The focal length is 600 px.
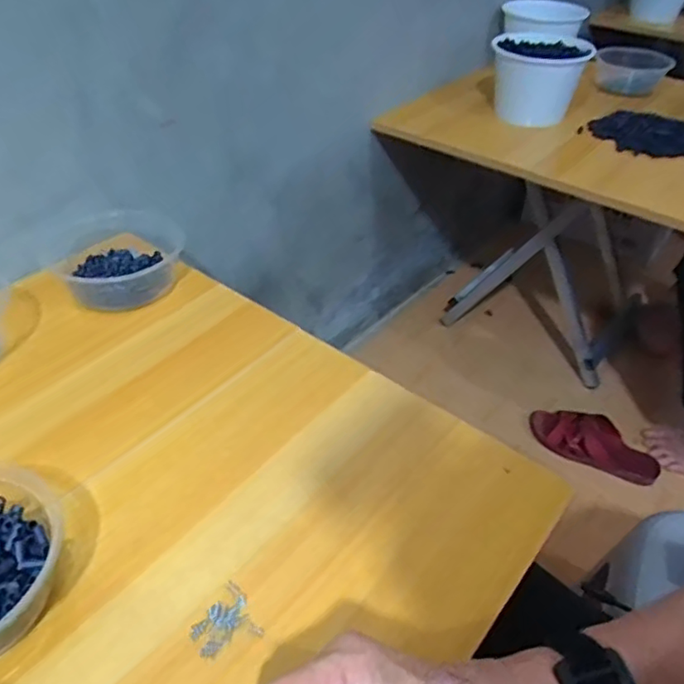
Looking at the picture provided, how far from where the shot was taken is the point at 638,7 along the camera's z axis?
5.904ft

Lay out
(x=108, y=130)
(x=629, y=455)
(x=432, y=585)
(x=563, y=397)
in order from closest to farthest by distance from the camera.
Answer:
1. (x=432, y=585)
2. (x=108, y=130)
3. (x=629, y=455)
4. (x=563, y=397)

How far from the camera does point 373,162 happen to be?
1.119 m

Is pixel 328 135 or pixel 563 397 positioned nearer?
pixel 328 135

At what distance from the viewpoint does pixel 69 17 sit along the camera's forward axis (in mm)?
604

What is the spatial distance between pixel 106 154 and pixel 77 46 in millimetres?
115

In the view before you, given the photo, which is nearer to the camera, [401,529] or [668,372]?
[401,529]

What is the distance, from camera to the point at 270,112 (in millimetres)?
867

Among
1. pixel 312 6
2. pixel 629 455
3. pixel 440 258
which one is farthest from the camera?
pixel 440 258

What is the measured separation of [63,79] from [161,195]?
182 millimetres

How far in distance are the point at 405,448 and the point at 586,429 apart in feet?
2.503

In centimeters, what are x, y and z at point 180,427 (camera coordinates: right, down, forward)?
(-13.4, 7.1, 50.0)

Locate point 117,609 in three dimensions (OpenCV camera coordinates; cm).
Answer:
(-14.5, 17.3, 38.7)

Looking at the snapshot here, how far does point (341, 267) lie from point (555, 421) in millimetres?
508

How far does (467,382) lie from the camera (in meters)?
1.308

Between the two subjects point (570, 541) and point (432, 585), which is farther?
point (570, 541)

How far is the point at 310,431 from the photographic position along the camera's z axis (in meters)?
0.512

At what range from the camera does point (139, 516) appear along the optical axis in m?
0.458

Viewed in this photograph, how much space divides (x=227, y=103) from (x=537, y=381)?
87.0 cm

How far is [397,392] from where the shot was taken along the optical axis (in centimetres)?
55.3

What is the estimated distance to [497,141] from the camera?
110.9cm

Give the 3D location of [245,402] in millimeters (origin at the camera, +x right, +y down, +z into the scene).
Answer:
(-83, 52, 517)

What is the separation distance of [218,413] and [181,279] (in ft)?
0.727
